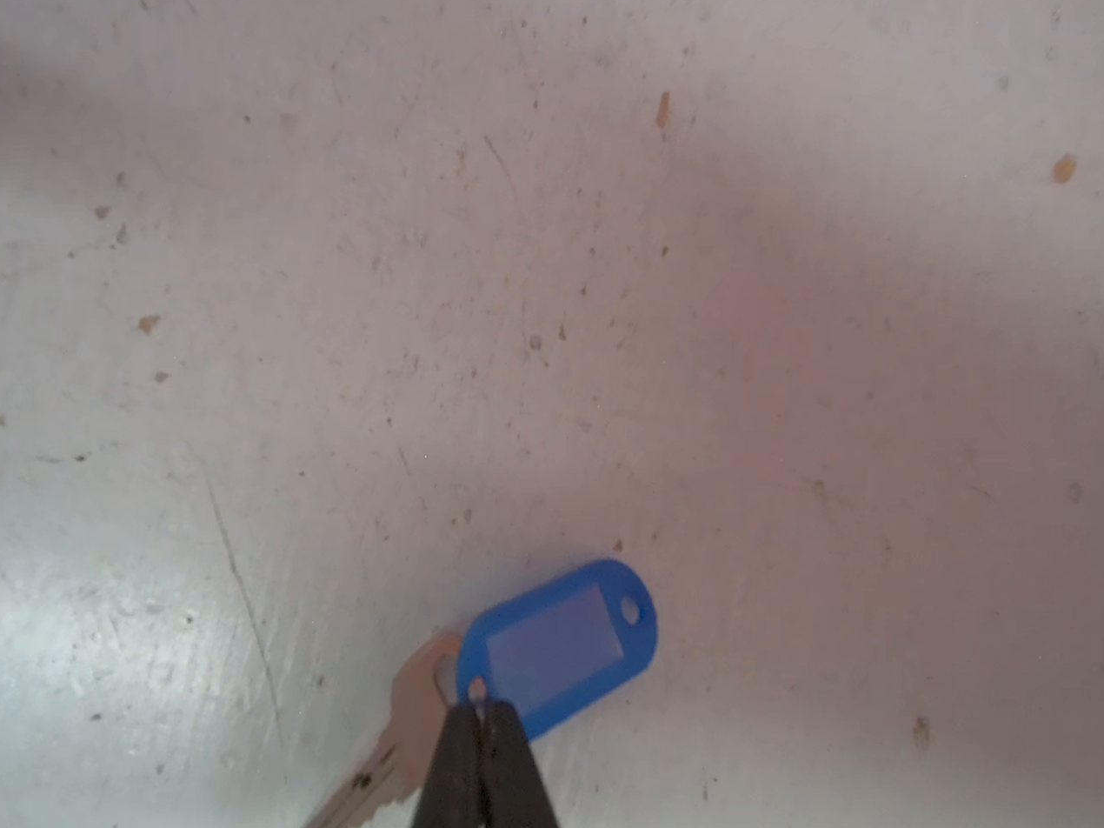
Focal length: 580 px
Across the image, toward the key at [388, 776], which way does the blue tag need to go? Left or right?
left
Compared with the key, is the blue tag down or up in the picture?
up
